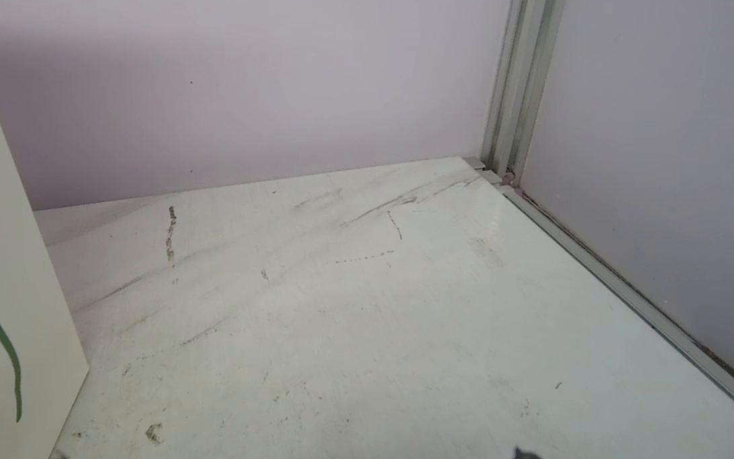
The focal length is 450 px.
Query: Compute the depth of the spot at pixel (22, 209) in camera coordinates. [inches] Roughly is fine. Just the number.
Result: 7
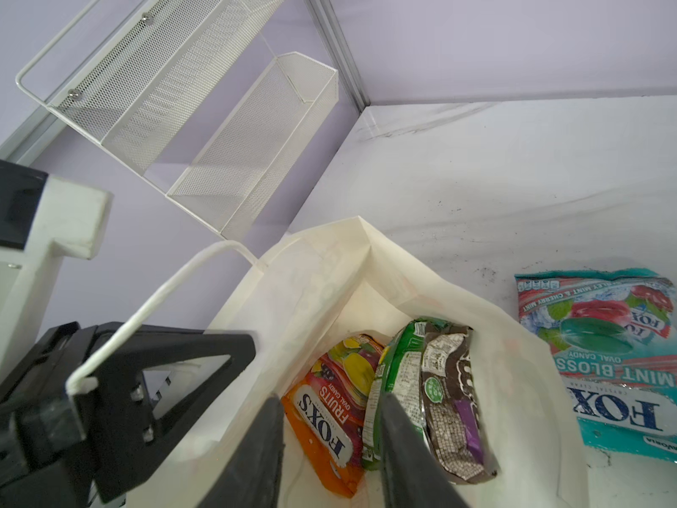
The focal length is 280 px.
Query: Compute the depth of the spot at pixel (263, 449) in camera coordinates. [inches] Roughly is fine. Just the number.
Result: 3
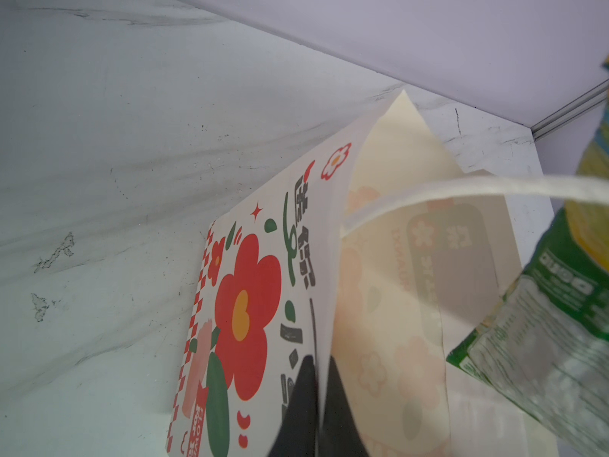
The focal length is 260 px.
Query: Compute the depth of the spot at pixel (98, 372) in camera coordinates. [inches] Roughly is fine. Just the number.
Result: 11
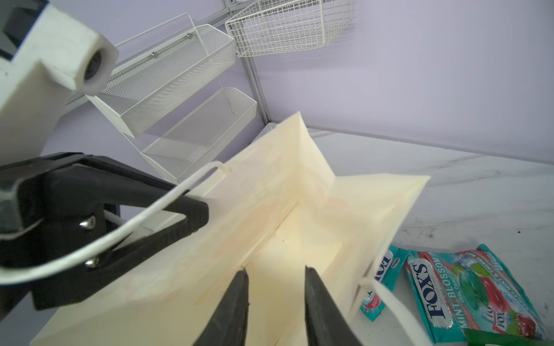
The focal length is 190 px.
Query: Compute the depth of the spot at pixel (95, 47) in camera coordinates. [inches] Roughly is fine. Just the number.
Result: 4
